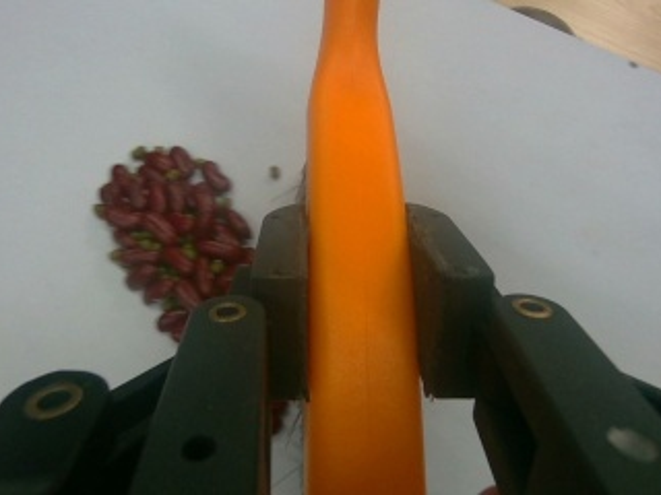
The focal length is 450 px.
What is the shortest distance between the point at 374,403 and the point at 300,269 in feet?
0.088

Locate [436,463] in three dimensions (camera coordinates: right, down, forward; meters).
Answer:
(0.034, 0.070, 0.145)

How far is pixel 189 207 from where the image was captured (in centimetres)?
17.3

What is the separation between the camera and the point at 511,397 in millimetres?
67

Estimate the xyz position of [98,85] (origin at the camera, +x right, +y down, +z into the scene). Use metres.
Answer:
(-0.103, -0.072, 0.196)

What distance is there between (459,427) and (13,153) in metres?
0.200

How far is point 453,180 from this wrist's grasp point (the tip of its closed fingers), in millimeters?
97

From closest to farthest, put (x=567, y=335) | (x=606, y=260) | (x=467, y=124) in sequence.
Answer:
(x=567, y=335)
(x=606, y=260)
(x=467, y=124)

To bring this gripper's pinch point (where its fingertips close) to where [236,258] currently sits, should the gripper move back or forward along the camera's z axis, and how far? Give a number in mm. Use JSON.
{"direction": "forward", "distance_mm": 52}

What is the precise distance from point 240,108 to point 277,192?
0.047 meters

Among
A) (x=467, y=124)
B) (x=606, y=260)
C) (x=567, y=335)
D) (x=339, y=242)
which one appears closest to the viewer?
(x=567, y=335)

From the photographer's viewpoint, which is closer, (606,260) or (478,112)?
(606,260)

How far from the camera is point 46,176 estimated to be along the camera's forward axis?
17.5cm

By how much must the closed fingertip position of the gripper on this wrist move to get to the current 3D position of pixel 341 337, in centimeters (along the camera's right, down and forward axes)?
(-0.4, 1.0, -3.0)

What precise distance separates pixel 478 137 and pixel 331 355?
6.05 inches

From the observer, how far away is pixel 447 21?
232mm

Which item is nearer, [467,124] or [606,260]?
[606,260]

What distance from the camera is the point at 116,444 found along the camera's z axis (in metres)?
0.061

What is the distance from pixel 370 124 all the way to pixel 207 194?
9.9 centimetres

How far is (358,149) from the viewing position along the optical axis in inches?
3.62

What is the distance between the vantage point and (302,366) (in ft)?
0.250

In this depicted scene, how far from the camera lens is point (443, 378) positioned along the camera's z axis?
0.259 ft

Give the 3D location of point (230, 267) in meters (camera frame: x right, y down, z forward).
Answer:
(-0.037, 0.007, 0.164)

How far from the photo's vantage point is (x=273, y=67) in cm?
20.9

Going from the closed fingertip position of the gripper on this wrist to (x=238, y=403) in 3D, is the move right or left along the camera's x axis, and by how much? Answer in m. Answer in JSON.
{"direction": "left", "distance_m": 0.017}

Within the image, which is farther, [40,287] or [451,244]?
[40,287]

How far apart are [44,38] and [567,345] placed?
24.6 cm
